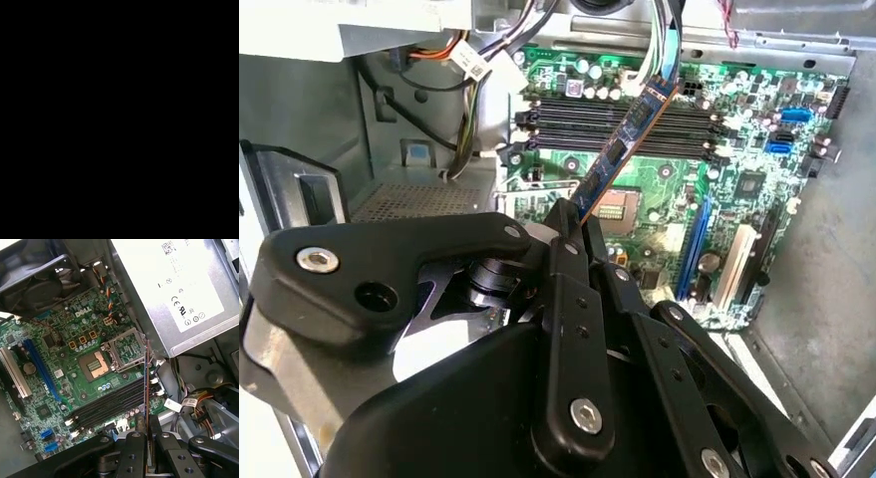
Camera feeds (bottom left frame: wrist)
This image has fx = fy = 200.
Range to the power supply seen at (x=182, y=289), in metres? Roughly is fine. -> approx. 0.17 m
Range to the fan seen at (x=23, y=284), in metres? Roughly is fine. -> approx. 0.19 m
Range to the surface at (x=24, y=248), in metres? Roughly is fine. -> approx. 0.17 m
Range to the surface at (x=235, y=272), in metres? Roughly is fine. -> approx. 0.15 m
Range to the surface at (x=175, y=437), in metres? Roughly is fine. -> approx. 0.12 m
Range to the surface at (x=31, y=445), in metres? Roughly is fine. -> approx. 0.33 m
